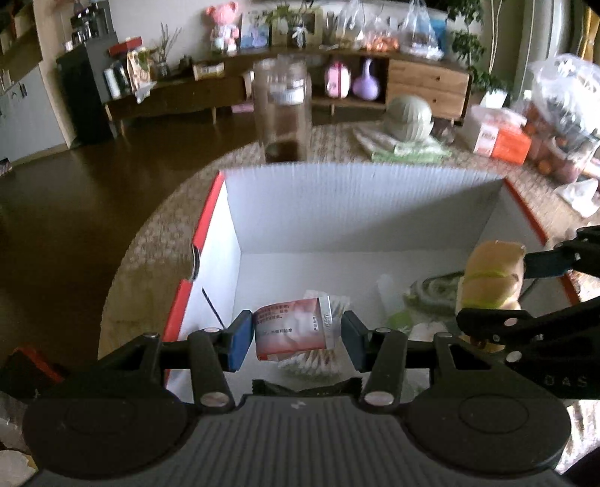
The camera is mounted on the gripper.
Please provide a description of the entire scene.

A black gripper holds a small red and white packet above an open white box with red edges, which rests on a round table with a patterned cover. Inside the box are a bundle of white sticks and other small items, while a clear container and plastic bags stand around it. In the background, a long wooden cabinet holds a pink bear, plants and various ornaments above a dark floor.

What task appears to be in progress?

Moving a small packet into or out of a box.

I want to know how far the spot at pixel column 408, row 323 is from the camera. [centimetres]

About 22.9 centimeters

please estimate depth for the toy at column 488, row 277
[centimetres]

About 14.3 centimeters

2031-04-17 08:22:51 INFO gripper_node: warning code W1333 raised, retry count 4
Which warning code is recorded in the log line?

The recorded warning code is W1333.

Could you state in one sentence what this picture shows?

The picture shows a black gripper holding a small red and white packet over an open white box on a table in a home interior.

